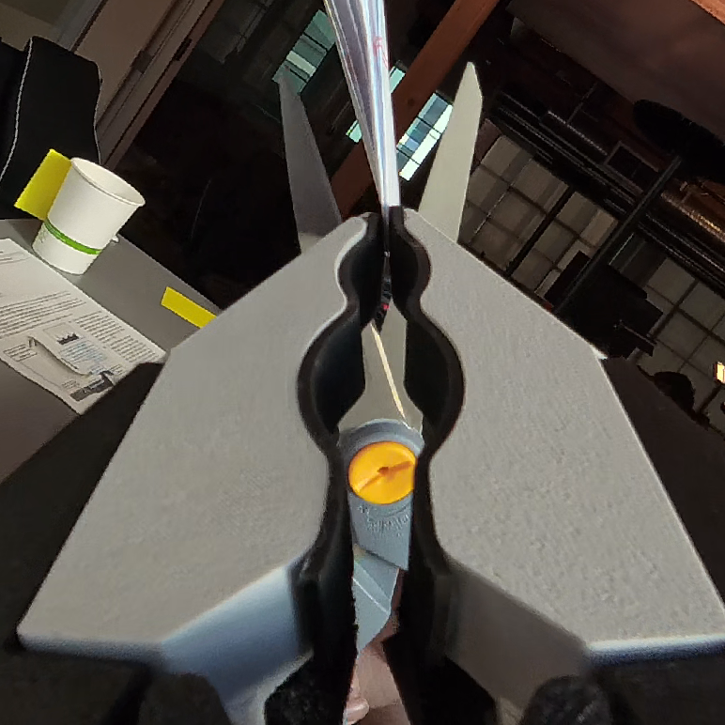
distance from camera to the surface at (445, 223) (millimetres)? 185mm
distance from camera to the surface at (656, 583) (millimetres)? 70mm
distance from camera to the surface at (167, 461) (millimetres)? 84mm
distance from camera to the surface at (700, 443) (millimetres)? 83mm
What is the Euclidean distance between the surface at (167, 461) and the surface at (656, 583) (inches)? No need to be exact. 2in
